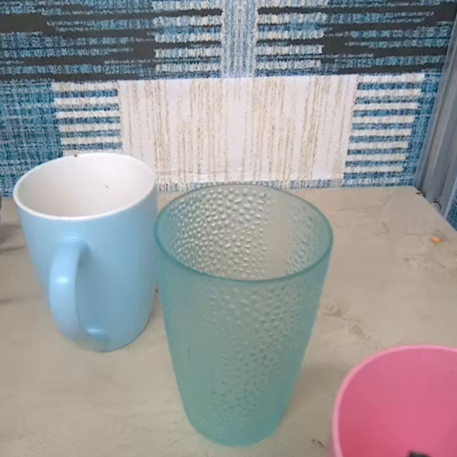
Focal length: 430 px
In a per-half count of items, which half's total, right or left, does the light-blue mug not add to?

Right

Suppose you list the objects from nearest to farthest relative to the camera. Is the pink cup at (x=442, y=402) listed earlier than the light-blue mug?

Yes

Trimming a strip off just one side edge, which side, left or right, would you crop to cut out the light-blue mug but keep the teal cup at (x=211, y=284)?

Left

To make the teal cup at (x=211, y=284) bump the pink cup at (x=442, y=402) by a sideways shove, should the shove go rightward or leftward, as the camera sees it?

Rightward

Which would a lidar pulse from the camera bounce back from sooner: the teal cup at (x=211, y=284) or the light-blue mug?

The teal cup

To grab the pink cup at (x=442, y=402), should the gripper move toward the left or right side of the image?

Right

